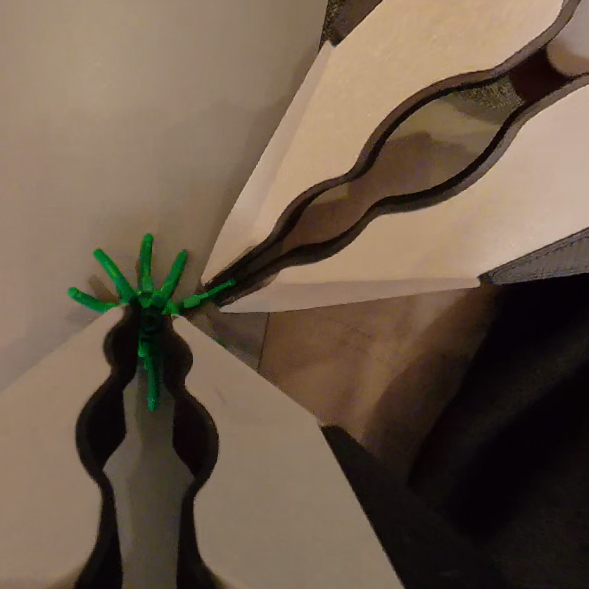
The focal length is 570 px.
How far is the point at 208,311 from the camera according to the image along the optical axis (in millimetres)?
165

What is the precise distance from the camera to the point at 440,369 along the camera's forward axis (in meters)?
0.25

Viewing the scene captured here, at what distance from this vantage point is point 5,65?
5.91 inches

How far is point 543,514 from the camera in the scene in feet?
0.57

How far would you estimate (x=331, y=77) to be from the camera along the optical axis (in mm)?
131
